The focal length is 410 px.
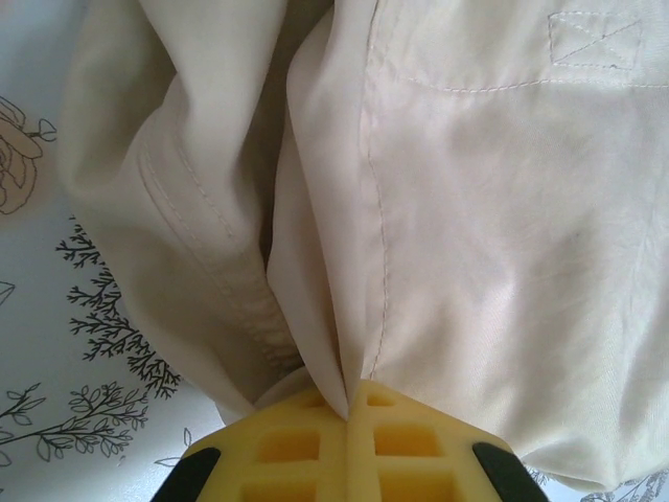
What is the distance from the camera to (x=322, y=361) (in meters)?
0.080

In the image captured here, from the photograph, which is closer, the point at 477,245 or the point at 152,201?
the point at 152,201

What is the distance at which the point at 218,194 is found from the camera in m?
0.078

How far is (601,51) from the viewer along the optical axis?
115 mm

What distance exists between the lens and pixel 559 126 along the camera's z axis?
109 millimetres

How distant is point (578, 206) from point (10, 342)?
0.145 meters

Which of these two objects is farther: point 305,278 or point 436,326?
point 436,326

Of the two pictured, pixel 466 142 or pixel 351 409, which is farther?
pixel 466 142

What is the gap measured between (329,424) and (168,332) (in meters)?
0.040

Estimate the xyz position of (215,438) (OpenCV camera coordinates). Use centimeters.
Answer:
(-2.0, 3.1, 6.7)

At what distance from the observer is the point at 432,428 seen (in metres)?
0.069

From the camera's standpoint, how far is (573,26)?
111mm

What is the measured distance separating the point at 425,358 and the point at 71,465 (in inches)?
3.44

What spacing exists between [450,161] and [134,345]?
91 millimetres

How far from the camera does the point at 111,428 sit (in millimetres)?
98

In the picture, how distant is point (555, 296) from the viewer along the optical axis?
11.2cm

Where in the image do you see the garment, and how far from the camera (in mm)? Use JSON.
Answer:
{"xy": [491, 209], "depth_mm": 105}

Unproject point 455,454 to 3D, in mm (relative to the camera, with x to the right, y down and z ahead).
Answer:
(18, 31, 61)
